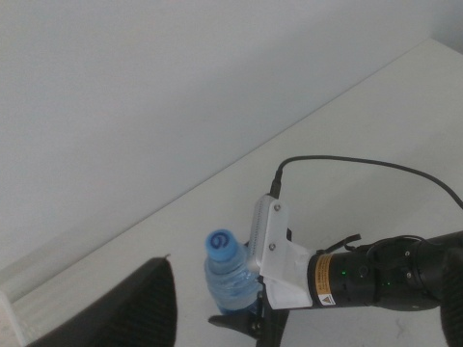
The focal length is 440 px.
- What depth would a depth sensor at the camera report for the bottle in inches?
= 17.3
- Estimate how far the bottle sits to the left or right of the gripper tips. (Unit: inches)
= left 2.8
